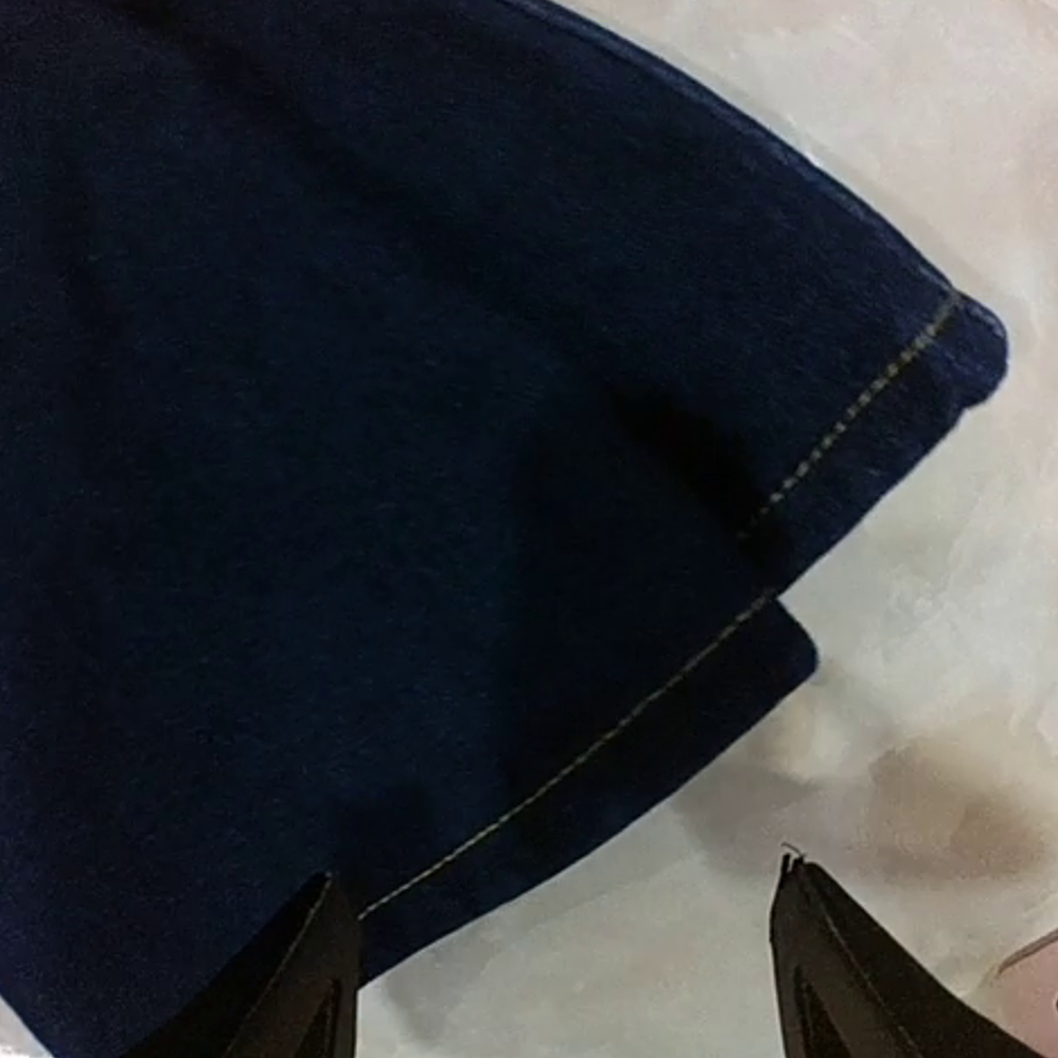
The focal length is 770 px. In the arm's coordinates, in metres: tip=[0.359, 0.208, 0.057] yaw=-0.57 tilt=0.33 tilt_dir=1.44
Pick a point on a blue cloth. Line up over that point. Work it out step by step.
Blue cloth: at (359, 384)
Where the gripper would land: (588, 811)
Error right in the picture ≈ -0.035 m
Error up in the picture ≈ 0.070 m
Picture right, in the arm's axes = (cos(yaw), sin(yaw)) = (cos(-0.57), sin(-0.57)) = (0.842, -0.540)
Picture up, in the arm's axes = (-sin(yaw), cos(yaw)) = (0.540, 0.842)
Move = error right × picture right + error up × picture up = -0.035 × (0.842, -0.540) + 0.070 × (0.540, 0.842) = (0.008, 0.078) m
New position = tip + move = (0.359, 0.208) + (0.008, 0.078) = (0.367, 0.286) m
Length of the move = √(0.008² + 0.078²) = 0.078 m
Lined up before moving (within 0.02 m)? 0.078 ≥ 0.02, so no
